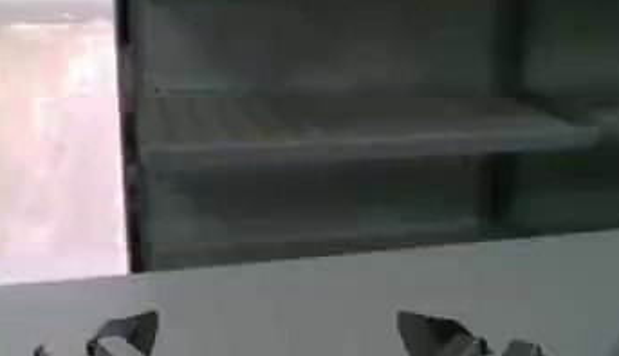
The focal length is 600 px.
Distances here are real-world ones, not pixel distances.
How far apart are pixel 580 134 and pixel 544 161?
0.30 m

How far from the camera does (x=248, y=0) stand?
1.34 m

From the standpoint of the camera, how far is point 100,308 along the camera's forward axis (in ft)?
1.41

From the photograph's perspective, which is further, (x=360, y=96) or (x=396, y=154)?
(x=360, y=96)

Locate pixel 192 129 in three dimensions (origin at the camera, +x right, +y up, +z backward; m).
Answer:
(-0.225, 0.092, -1.117)

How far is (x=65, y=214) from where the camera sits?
158.6 centimetres

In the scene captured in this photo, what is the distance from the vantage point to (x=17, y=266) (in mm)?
1600

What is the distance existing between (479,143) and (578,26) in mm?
616

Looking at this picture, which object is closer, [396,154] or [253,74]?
[396,154]

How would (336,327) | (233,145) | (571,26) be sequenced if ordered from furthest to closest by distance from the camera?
(571,26) > (233,145) > (336,327)

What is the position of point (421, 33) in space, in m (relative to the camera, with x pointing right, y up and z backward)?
(0.267, 0.352, -1.489)

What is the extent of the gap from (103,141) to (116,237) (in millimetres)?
285

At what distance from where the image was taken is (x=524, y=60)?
153.7cm

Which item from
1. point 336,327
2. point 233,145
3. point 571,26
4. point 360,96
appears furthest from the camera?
point 571,26

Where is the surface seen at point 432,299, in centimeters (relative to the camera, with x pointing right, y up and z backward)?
(9.3, -9.4, -47.5)

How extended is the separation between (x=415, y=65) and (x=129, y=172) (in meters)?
0.75

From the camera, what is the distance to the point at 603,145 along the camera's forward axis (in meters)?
1.26

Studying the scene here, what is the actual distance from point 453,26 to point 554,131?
0.41 m

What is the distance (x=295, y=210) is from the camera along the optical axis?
1.51 meters

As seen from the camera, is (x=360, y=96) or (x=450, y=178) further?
(x=450, y=178)

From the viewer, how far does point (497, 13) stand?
152.3 cm

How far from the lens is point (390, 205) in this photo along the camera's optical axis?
1582mm

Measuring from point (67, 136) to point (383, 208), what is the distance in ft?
2.80
